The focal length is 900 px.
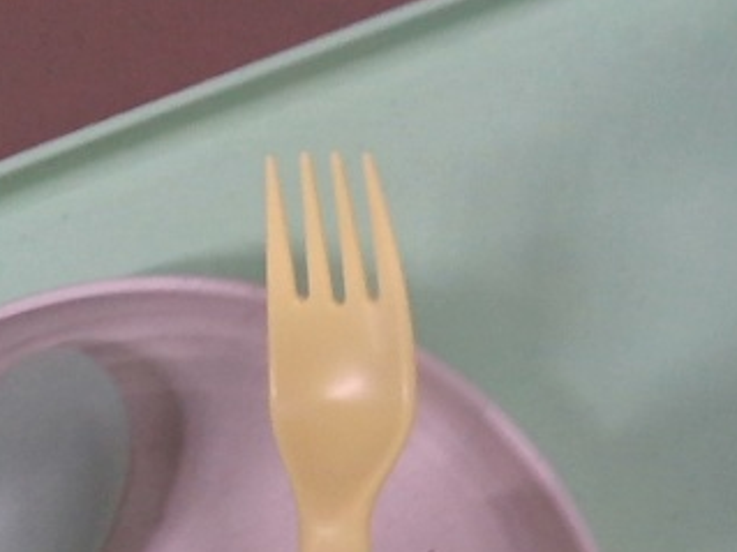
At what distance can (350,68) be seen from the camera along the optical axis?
20.7 centimetres

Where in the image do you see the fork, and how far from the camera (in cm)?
[333, 389], 14.6 cm

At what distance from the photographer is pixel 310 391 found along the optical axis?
14.6 centimetres

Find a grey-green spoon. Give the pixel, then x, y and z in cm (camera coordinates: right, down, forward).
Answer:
[33,504], at (-7.0, 4.8, 18.5)

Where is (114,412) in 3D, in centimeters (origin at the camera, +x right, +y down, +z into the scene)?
(-5.4, 2.9, 19.1)

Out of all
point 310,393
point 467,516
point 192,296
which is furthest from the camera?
point 467,516

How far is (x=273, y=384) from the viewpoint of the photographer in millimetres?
146

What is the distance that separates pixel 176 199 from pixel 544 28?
3.62 inches

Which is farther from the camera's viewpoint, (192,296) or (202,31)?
(202,31)

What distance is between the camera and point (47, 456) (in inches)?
7.33

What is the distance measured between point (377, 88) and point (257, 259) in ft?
0.156

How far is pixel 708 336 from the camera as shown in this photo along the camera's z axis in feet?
0.677

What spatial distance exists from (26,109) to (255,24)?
57 mm

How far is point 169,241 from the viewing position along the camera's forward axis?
0.690 ft

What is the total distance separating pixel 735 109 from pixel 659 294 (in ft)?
0.148

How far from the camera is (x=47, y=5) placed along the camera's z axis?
0.700ft

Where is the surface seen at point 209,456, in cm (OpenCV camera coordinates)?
(-3.7, 4.2, 20.8)

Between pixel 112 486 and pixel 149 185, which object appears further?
pixel 149 185

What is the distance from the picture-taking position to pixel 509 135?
0.207 metres
